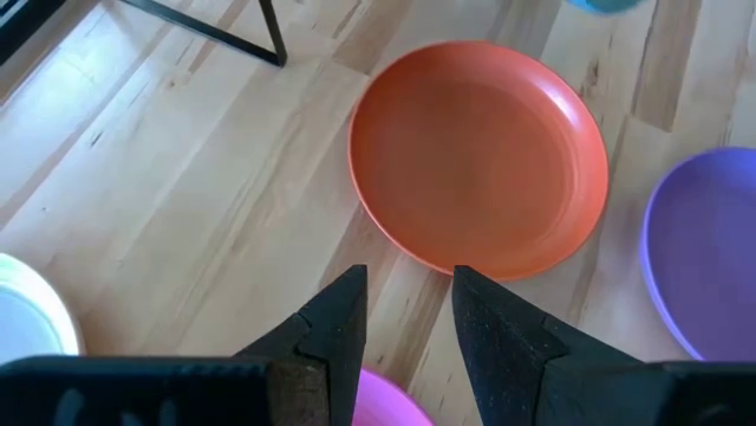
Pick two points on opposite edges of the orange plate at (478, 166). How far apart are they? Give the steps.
Real span ≈ 19.7 cm
Edge pixels: (350, 145), (607, 173)
Span in pixels = √((607 − 350)² + (173 − 145)²) = 259 px
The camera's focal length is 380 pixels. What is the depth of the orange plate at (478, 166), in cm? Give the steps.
Distance from the camera = focal length × real span ÷ span in pixels = 380 × 19.7 ÷ 259 = 28.9 cm
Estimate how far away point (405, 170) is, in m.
0.303
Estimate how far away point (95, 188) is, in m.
0.290
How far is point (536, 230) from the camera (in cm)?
29.5
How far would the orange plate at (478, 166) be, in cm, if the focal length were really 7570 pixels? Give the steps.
Distance from the camera = focal length × real span ÷ span in pixels = 7570 × 19.7 ÷ 259 = 575.8 cm
